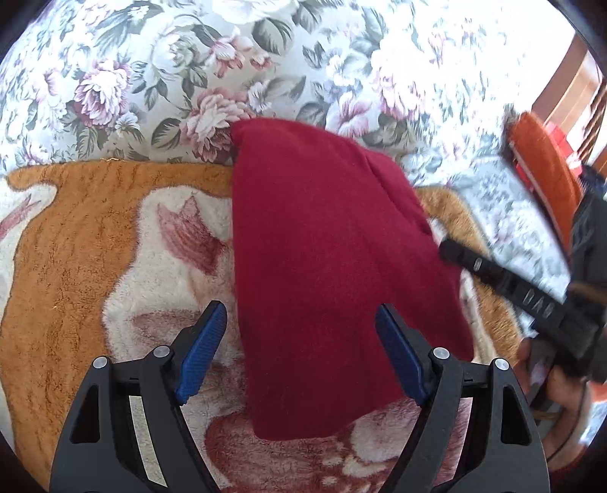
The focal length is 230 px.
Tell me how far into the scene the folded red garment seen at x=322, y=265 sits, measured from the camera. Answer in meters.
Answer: 0.134 m.
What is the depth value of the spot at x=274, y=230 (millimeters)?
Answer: 141 mm.
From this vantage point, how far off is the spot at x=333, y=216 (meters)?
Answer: 0.153 m.
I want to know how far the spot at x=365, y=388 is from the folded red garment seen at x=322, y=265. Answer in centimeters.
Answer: 7.5 cm.
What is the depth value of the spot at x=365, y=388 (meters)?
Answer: 0.107 m.
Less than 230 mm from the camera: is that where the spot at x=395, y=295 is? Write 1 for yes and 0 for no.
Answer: 1
